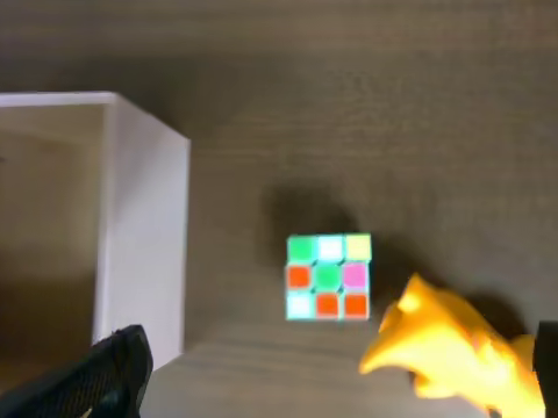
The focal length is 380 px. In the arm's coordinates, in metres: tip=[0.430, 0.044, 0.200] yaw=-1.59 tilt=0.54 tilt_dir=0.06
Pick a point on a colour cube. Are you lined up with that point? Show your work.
Colour cube: pixel (328, 257)
Spot straight below the gripper: (344, 287)
Gap right in the image ≈ -0.010 m
Gap up in the image ≈ 0.020 m
Image right, in the arm's axes = (cos(yaw), sin(yaw)) = (cos(-1.59), sin(-1.59)) = (-0.019, -1.000)
Image up, in the arm's axes = (-sin(yaw), cos(yaw)) = (1.000, -0.019)
Move = gap right × image right + gap up × image up = -0.010 × (-0.019, -1.000) + 0.020 × (1.000, -0.019) = (0.020, 0.010) m
New position = tip + move = (0.430, 0.044) + (0.020, 0.010) = (0.450, 0.054) m
Length of the move = √(0.020² + 0.010²) = 0.022 m
Lined up (within 0.02 m)? 0.022 ≥ 0.02, so no
